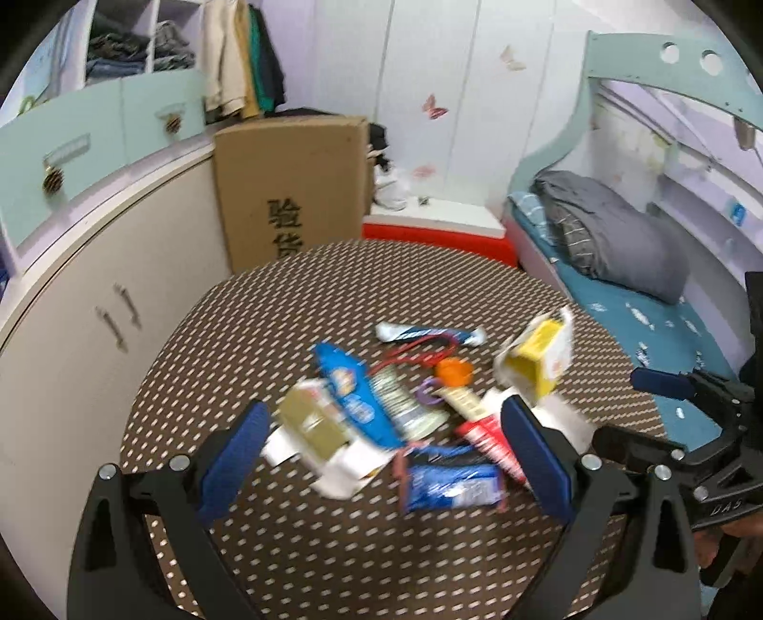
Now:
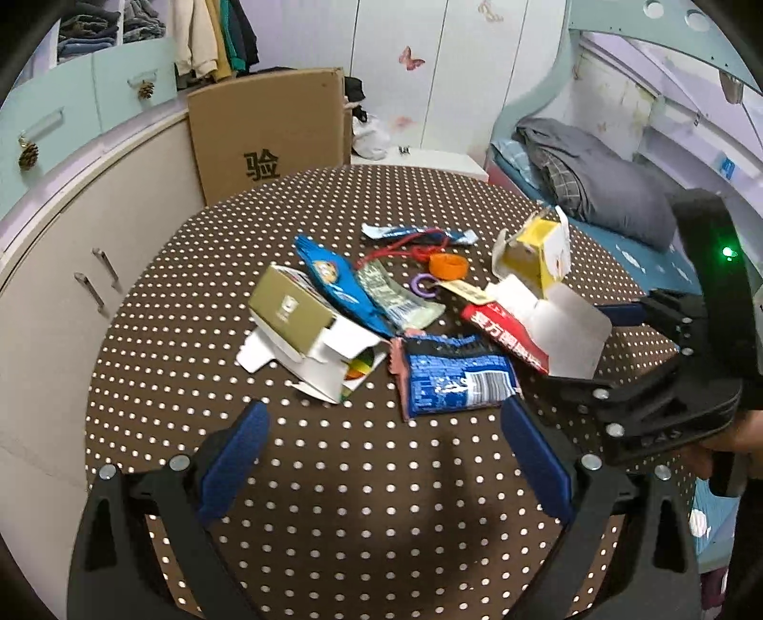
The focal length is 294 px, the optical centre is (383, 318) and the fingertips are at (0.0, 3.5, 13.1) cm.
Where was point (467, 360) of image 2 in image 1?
[460, 469]
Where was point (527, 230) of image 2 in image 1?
[529, 337]
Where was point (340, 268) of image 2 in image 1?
[356, 375]
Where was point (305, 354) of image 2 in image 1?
[324, 462]
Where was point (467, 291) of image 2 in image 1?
[467, 403]
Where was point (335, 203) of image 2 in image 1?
[353, 289]
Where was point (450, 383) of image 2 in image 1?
[443, 489]
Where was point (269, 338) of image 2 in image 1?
[293, 438]
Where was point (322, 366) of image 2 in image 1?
[338, 475]
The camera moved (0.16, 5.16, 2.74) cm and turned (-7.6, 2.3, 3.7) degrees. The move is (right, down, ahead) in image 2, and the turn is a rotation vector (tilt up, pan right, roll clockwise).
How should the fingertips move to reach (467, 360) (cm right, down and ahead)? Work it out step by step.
Same point in image 1: (460, 469)
Lens distortion: too large to triangulate
Depth: about 15.9 cm
Right of the camera: about 4.7 cm
Down from the camera: about 2.4 cm
From the fingertips = (right, down, depth) - fingertips = (4.7, 2.4, 15.9) - (0.0, 3.5, 13.1) = (4.7, -1.1, 2.8) cm
Between the fingers? no
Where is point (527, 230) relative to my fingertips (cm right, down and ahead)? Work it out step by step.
Same point in image 1: (529, 337)
Lens distortion: too large to triangulate
Depth: about 21.3 cm
Right of the camera: about 11.8 cm
Down from the camera: about -7.2 cm
From the fingertips = (right, down, depth) - fingertips = (11.8, -7.2, 21.3) - (0.0, 3.5, 13.1) = (11.8, -10.7, 8.2) cm
Between the fingers? no
